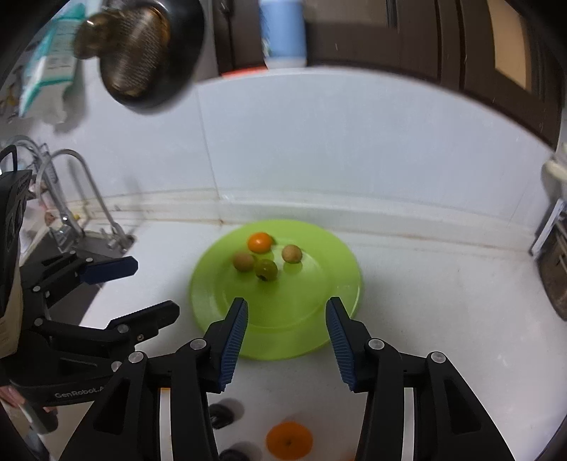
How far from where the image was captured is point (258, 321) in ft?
0.791

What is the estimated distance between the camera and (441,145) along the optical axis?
0.232 m

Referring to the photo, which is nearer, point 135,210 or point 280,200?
point 280,200

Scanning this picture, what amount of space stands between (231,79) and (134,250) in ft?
1.134

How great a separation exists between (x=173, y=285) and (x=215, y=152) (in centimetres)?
21.5

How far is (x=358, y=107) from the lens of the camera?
0.756ft

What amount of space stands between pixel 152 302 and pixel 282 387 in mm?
215

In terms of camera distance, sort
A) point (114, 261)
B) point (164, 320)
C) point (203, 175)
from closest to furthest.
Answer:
point (164, 320)
point (114, 261)
point (203, 175)

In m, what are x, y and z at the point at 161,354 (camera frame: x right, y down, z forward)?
(-0.152, 0.134, 0.210)

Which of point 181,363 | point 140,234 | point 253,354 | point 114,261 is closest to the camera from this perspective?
point 181,363

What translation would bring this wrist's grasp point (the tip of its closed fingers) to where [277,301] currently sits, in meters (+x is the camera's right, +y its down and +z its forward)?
(-0.013, 0.033, 0.132)

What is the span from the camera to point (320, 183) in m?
0.321

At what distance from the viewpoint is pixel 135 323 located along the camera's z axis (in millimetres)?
99

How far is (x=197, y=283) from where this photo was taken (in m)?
0.269

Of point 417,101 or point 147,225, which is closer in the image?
point 417,101

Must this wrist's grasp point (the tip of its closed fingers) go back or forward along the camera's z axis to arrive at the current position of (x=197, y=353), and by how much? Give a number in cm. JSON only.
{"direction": "back", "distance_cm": 6.0}

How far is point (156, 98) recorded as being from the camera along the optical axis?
230mm

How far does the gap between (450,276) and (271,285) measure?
275 millimetres

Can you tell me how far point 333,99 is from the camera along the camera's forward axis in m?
0.230

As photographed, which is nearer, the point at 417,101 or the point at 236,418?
the point at 236,418

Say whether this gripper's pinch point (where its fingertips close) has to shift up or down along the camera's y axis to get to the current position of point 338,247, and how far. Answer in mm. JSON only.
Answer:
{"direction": "up", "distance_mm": 32}

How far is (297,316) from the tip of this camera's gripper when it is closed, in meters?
0.123

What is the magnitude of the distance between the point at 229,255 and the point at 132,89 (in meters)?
0.306

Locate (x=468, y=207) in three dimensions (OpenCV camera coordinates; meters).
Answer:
(0.319, -0.063, 0.282)

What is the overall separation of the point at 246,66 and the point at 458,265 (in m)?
0.475

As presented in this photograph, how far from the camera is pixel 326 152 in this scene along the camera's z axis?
0.935ft

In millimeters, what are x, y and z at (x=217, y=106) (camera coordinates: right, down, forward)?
(-99, -197, 257)
